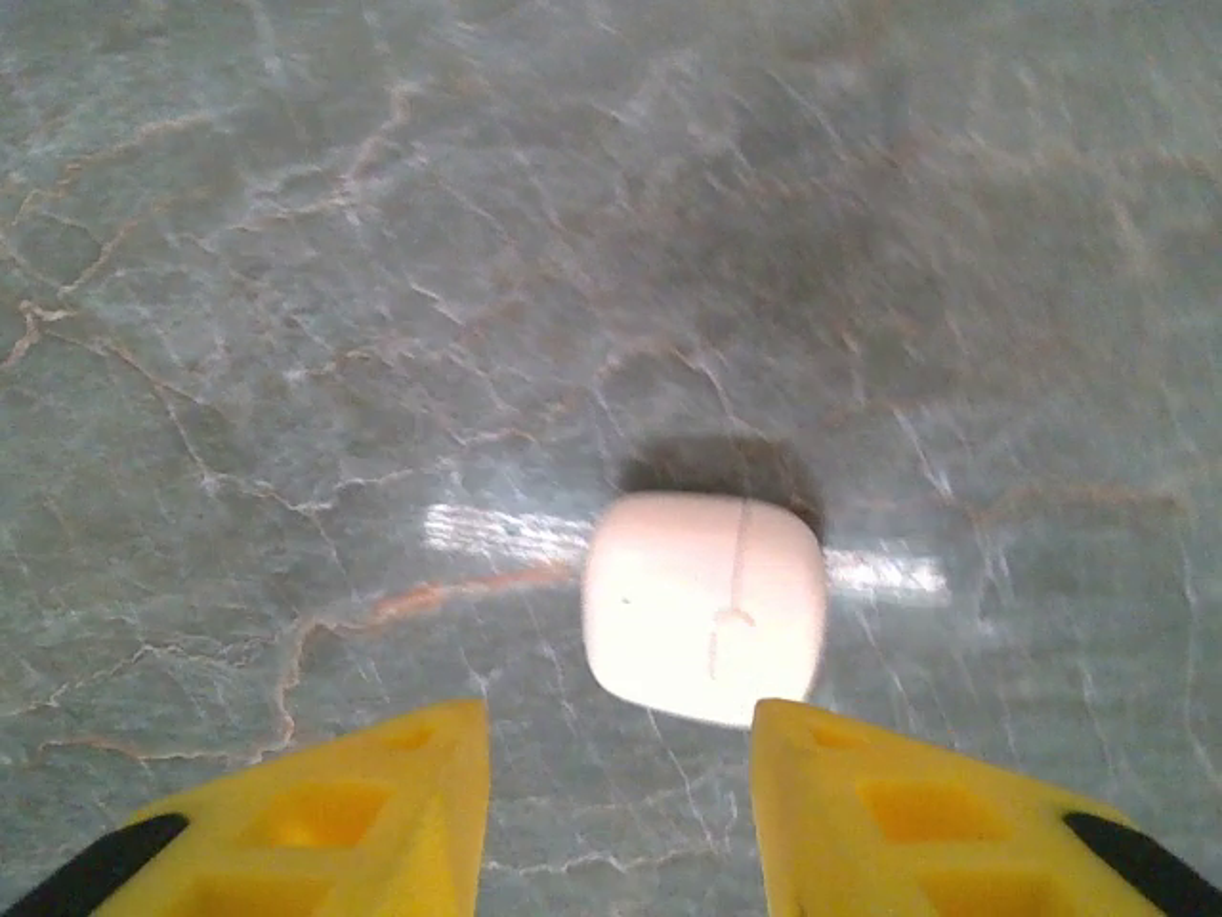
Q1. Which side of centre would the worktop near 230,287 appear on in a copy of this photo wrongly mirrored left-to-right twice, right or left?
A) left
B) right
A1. A)

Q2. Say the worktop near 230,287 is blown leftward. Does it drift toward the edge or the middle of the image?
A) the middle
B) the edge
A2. B)

